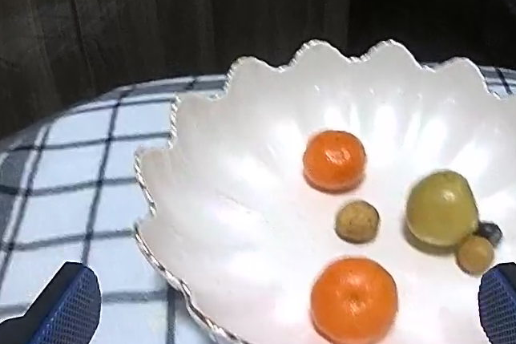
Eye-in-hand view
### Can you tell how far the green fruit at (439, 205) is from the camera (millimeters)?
The camera is 283 mm from the green fruit at (439, 205).

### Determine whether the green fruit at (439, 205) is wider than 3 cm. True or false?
True

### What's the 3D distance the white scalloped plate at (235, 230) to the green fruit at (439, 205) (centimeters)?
About 13.1 cm, straight-line.

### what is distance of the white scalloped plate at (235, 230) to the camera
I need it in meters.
Its depth is about 0.315 m.

